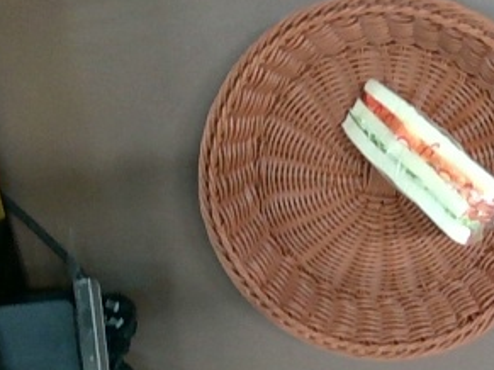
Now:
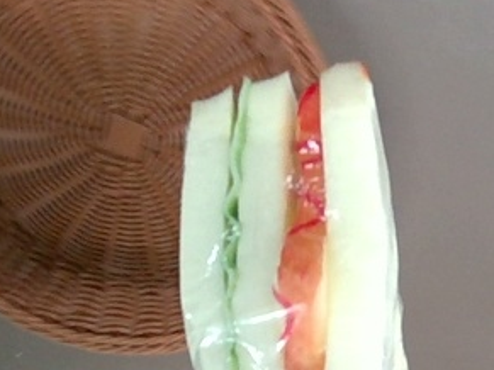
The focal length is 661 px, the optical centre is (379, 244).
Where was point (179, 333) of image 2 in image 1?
[447, 333]
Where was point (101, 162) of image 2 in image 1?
[365, 201]
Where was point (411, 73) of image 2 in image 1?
out of view
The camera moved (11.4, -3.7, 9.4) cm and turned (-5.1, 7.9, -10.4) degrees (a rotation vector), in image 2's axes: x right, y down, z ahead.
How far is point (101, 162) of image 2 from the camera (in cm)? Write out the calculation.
Same point in image 1: (365, 201)
Lens distortion: small
Without the rotation = (365, 201) rotated by (5.1, -7.9, 10.4) degrees = (286, 131)
Parallax in x = 286 − 101 = 185 px
Pixels from centre = 286 − 379 = -93 px
Depth = (focal length × move right − pixels from centre × move ahead) ÷ parallax = (661 × 11.4 − (-93) × 9.4) ÷ 185 = (7535.4 − (-874.2)) ÷ 185 = 8409.6 ÷ 185 = 45.5 cm
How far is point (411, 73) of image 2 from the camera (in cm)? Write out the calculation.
Same point in image 1: out of view, so can't triangulate
Depth ≈ 45.7 cm
